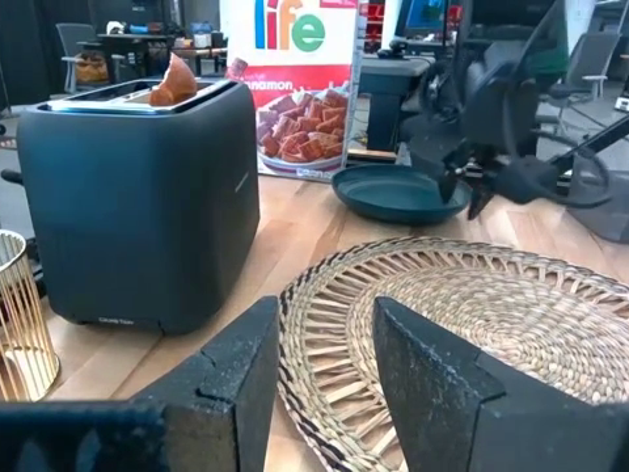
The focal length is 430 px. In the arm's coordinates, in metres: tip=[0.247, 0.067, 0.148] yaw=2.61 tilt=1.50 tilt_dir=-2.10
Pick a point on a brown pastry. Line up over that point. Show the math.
Brown pastry: at (173, 80)
Spot straight below the gripper: below the picture
Error right in the picture ≈ -0.100 m
Error up in the picture ≈ 0.251 m
Picture right, in the arm's axes = (cos(yaw), sin(yaw)) = (cos(2.61), sin(2.61)) = (-0.862, 0.507)
Picture up, in the arm's axes = (-sin(yaw), cos(yaw)) = (-0.507, -0.862)
Move = error right * picture right + error up * picture up = -0.100 * (-0.862, 0.507) + 0.251 * (-0.507, -0.862) = (-0.041, -0.267) m
Goal = tip + move = (0.247, 0.067) + (-0.041, -0.267) = (0.206, -0.200) m
Length of the move = sqrt((-0.041)^2 + (-0.267)^2) = 0.270 m
Lined up before the move (within 0.02 m)? 0.270 >= 0.02, so no
